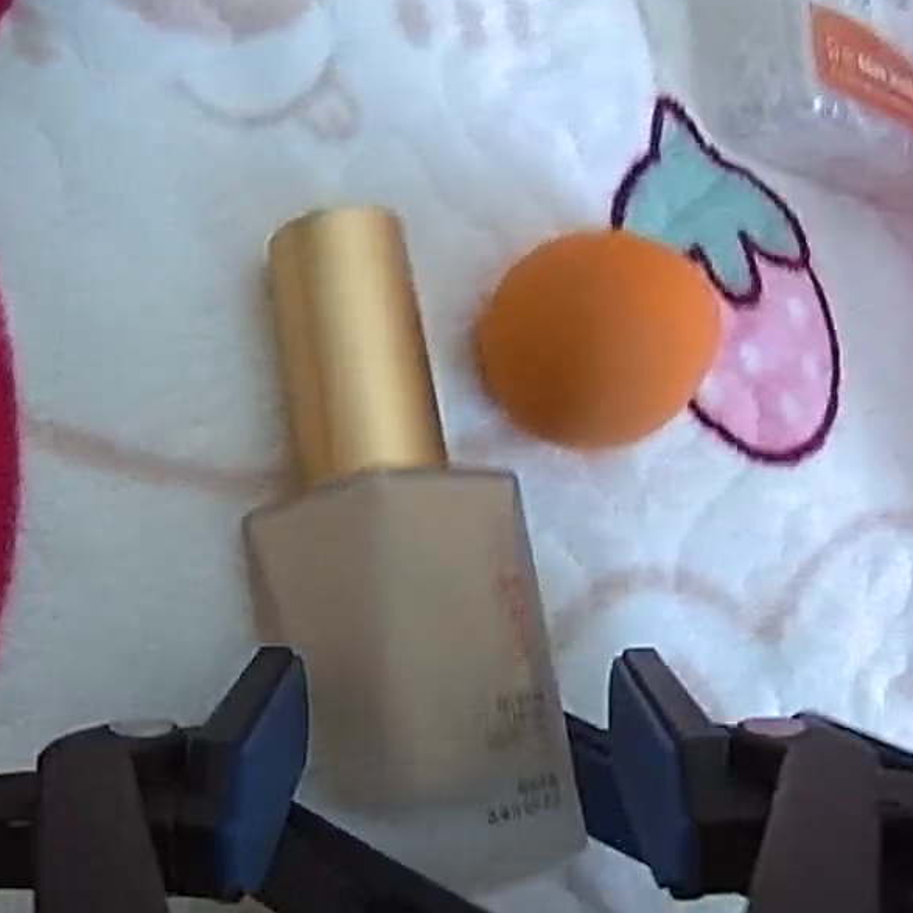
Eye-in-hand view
Which way could the beige foundation bottle at 397,596 slide in the image and risk hitting the orange sponge, left or right?
a: right b: left
Answer:
a
Reading the scene left to right like a line of text, which comes first, the orange sponge or the beige foundation bottle at 397,596?
a: the beige foundation bottle b: the orange sponge
Answer:
a
